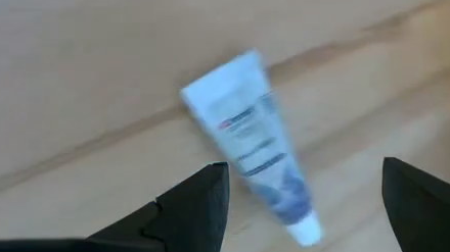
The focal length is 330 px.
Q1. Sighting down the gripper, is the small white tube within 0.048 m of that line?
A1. Yes

